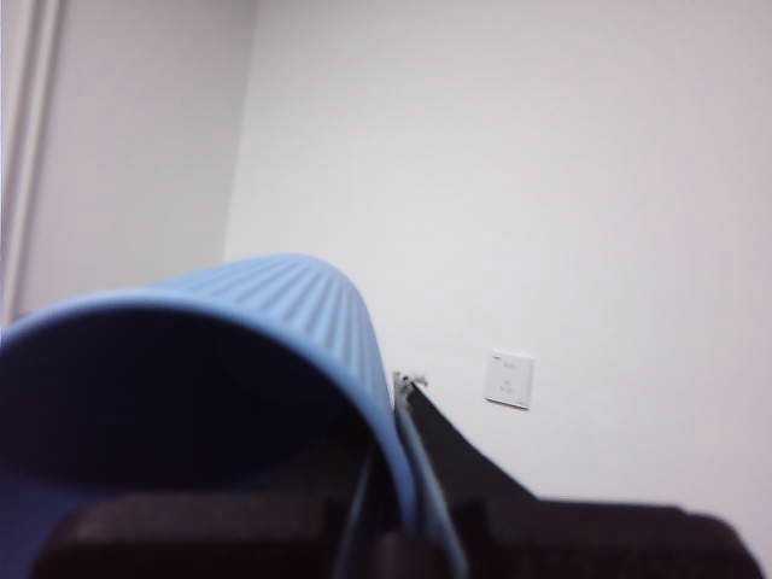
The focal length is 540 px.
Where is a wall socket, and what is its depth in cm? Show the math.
Pixel: (509, 379)
Opposite edges: (505, 405), (512, 351)
Size in the image = √((512 − 505)² + (405 − 351)²) = 54 px
True size ≈ 9.6 cm
Distance from the camera = focal length × true size ÷ size in the image = 540 × 9.6 ÷ 54 = 96.0 cm
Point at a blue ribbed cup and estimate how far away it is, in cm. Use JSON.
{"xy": [243, 313], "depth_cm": 8.7}
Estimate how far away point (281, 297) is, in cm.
10.7
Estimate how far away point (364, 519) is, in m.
0.091
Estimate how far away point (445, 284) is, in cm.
104.5
